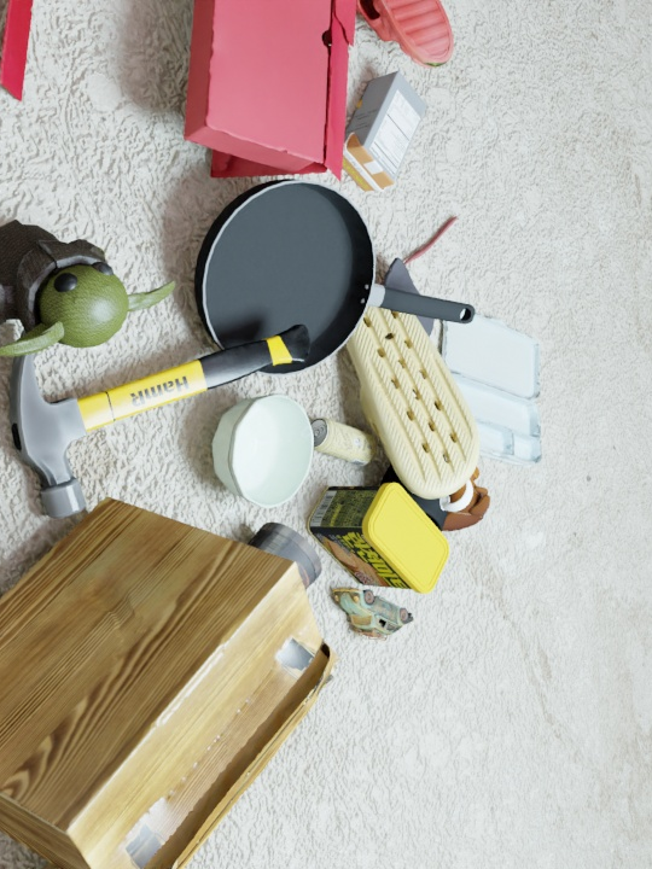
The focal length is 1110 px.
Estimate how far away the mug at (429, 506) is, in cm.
129.4
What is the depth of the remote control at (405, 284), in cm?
134.2
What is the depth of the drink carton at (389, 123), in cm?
130.0
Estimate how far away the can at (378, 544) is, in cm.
124.0
